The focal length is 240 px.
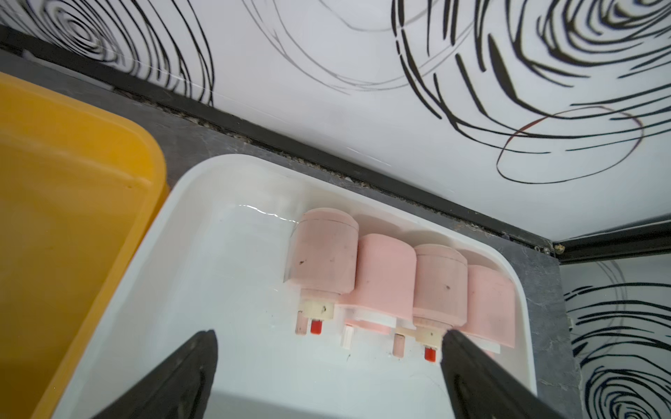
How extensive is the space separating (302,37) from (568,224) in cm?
46.7

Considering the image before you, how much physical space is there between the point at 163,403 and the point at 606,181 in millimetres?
456

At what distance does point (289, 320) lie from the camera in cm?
23.9

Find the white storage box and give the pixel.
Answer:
(204, 254)

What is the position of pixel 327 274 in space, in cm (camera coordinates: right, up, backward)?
(0.0, -4.7, -17.9)

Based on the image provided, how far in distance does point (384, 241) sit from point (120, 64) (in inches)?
14.65

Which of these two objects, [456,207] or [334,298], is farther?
[456,207]

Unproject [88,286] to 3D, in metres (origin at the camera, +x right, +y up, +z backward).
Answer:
(-0.209, -0.064, -0.203)

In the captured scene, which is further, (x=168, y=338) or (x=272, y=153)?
(x=272, y=153)

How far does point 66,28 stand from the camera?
0.263 meters

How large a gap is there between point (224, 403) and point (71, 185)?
0.772 ft

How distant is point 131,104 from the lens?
0.267 m

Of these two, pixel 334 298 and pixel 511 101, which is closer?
pixel 334 298

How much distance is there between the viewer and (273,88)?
0.277m

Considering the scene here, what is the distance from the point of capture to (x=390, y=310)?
7.59 inches

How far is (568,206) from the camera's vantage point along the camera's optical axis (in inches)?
13.34

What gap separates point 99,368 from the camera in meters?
0.143

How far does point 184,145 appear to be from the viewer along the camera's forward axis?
10.59 inches
